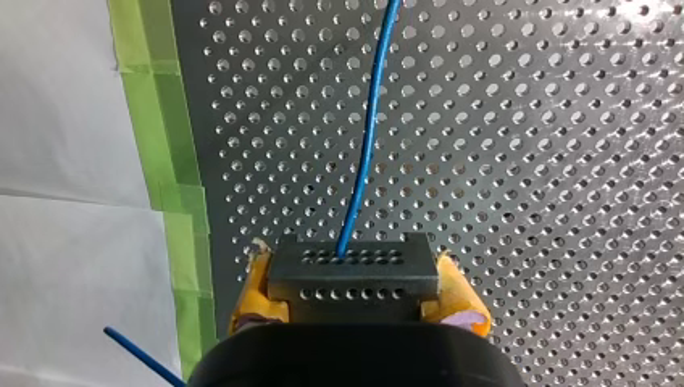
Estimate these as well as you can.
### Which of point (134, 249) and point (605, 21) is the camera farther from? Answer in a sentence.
My answer is point (134, 249).

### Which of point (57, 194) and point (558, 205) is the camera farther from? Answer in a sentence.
My answer is point (57, 194).

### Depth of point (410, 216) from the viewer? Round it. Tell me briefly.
Estimated at 40 centimeters.

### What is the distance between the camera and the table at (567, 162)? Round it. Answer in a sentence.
It's about 36 centimeters away.

